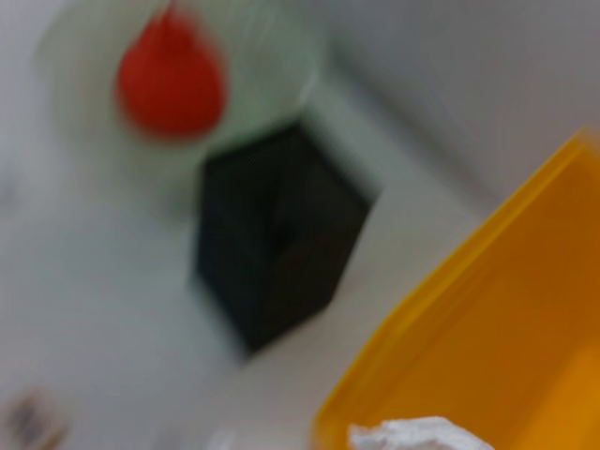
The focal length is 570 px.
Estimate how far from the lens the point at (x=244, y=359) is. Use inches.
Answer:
15.0 inches
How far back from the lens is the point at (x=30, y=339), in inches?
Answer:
14.2 inches
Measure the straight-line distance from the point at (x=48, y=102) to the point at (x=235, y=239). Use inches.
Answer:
10.0 inches
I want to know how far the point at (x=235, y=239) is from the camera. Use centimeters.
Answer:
34.6 centimeters
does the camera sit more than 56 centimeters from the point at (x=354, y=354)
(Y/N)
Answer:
N
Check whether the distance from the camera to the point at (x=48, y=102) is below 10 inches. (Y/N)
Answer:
N
